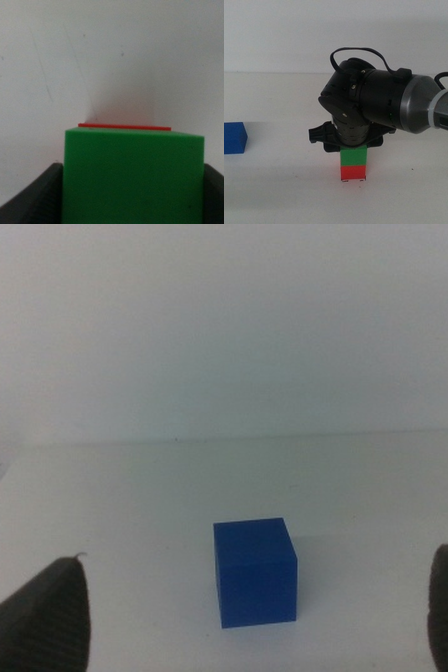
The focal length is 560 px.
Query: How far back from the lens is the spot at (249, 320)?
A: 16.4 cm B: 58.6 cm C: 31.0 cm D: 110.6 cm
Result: B
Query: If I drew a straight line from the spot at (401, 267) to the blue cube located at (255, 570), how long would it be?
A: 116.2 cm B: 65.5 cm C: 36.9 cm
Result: C
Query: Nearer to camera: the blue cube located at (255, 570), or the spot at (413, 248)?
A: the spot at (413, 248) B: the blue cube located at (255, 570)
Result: B
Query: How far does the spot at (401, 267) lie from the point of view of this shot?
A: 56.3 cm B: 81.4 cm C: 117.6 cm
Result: A
